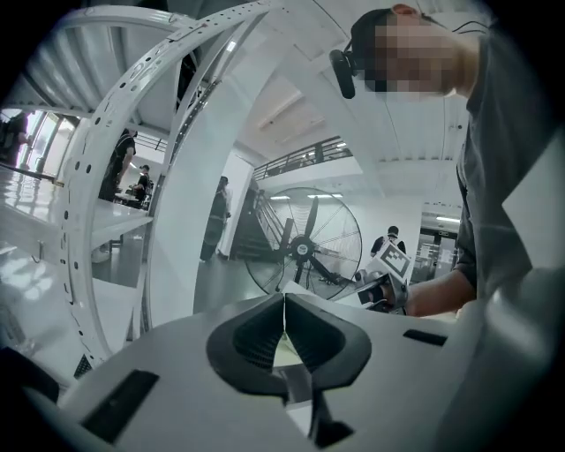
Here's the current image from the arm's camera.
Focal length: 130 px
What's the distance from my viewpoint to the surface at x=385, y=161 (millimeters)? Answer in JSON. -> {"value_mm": 2013}
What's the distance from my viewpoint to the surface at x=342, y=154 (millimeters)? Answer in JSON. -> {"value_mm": 2949}
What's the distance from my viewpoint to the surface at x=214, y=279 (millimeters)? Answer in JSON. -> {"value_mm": 2202}
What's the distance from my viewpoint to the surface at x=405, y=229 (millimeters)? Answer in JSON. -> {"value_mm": 2360}
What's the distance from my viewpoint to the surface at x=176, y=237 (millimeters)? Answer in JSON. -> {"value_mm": 485}
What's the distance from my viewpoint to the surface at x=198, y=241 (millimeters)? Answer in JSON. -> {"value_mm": 556}
